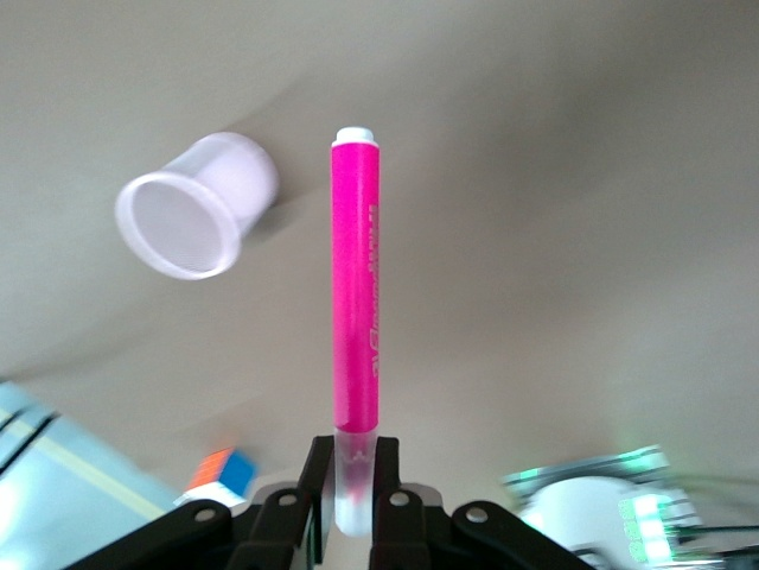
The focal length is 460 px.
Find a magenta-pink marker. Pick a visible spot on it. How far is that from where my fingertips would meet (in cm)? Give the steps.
Where the fingertips would meet: at (354, 464), depth ~ 16.4 cm
Magenta-pink marker: at (354, 147), depth ~ 13.0 cm
Forward = object depth - fingertip depth = 13.0 - 16.4 = -3.4 cm
Right of the fingertips ~ 0.2 cm
Down from the fingertips ~ -10.3 cm
Total distance = sqrt(forward**2 + right**2 + down**2) = sqrt((-3.4)**2 + 0.2**2 + (-10.3)**2) = 10.8 cm
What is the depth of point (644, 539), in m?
0.53
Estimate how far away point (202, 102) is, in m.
0.38
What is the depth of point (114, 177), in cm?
43.8
